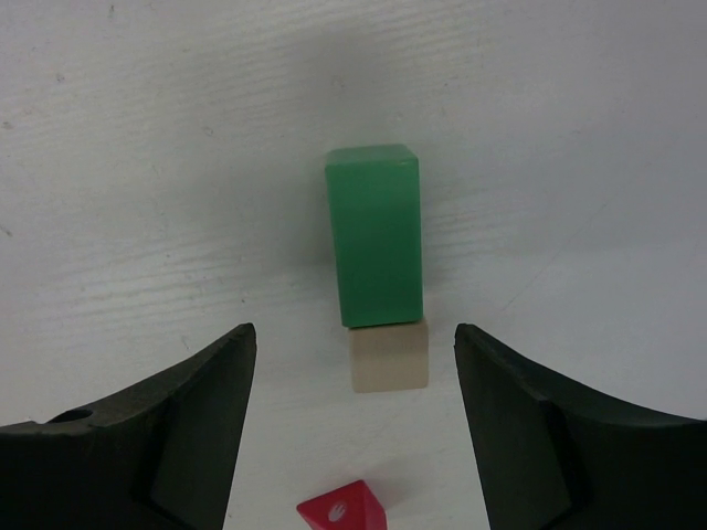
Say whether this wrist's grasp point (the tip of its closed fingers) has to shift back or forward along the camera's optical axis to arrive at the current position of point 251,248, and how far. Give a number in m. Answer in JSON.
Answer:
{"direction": "forward", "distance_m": 0.024}

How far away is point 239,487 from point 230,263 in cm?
12.8

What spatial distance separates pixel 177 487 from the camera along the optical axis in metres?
0.08

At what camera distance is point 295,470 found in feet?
0.73

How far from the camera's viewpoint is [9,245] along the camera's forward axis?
16.7 centimetres

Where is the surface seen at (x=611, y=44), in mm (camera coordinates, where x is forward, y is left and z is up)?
(150, -87, 79)

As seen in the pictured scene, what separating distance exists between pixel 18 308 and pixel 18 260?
23mm

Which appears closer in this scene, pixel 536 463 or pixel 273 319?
pixel 536 463

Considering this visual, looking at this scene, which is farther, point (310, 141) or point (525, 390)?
point (310, 141)

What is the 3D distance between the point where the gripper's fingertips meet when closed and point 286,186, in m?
0.06

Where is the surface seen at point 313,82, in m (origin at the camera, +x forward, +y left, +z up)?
(0.150, 0.017, 0.066)

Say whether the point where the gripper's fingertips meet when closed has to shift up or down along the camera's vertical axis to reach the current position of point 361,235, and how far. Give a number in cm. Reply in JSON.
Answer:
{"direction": "up", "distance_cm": 3.0}

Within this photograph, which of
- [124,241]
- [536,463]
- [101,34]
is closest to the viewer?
[536,463]

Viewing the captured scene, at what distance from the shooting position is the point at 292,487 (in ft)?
0.75

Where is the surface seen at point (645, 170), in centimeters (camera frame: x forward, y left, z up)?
(16.9, -11.1, 4.0)

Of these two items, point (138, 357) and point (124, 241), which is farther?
point (138, 357)

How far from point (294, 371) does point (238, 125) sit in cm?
10.8

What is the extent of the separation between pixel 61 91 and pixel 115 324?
3.62 inches

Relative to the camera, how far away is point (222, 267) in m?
0.18

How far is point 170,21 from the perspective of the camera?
13.9cm

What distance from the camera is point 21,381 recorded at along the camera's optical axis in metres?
0.19

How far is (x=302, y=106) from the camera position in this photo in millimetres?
153

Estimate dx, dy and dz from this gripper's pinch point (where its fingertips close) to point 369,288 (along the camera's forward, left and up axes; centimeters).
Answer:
(0.2, -0.4, 1.2)

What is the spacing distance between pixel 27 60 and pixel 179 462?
0.14 metres

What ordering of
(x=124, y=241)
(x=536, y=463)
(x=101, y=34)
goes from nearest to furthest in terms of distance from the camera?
(x=536, y=463) < (x=101, y=34) < (x=124, y=241)

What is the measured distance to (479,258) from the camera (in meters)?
0.18

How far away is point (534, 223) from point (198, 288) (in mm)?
140
